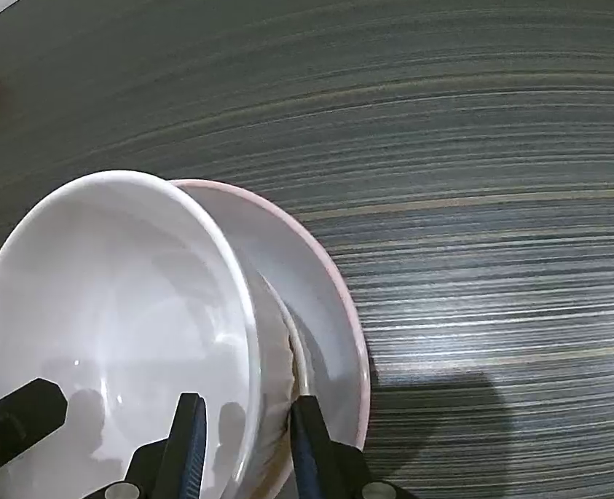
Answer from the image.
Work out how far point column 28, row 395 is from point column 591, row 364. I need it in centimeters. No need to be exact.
Around 22cm, point to point.
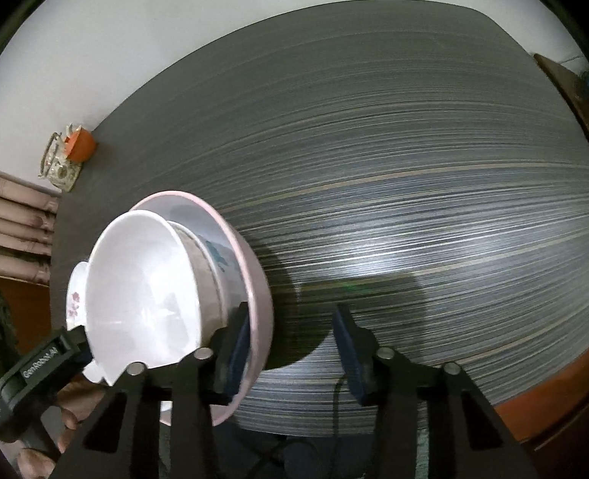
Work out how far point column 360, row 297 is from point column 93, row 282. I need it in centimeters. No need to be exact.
Around 18cm, point to point.
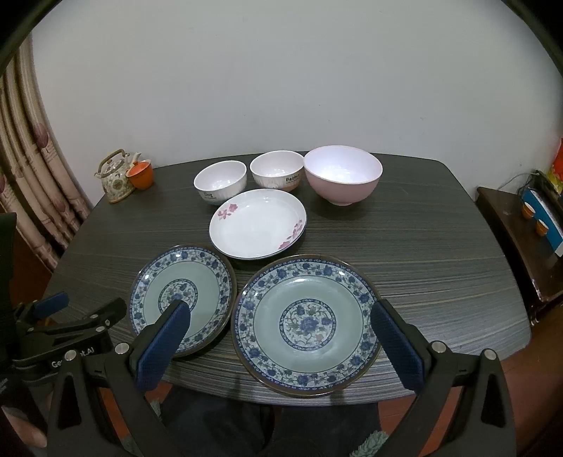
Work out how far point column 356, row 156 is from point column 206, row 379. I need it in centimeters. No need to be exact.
Around 46cm, point to point.
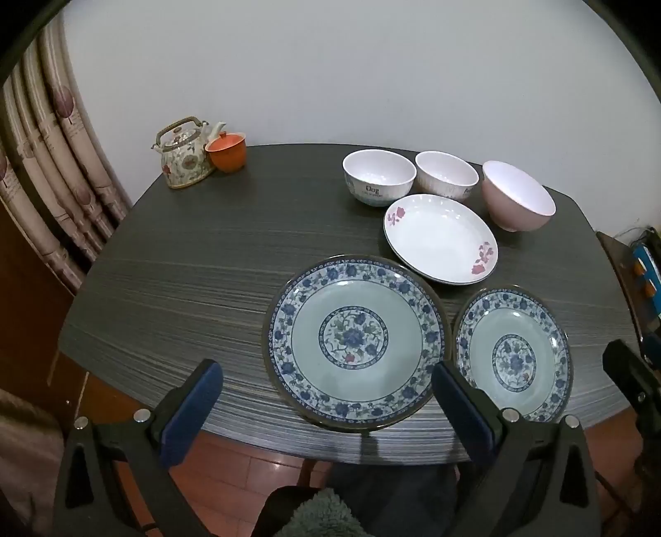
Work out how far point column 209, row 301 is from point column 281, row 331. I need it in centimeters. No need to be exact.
Around 11cm, point to point.
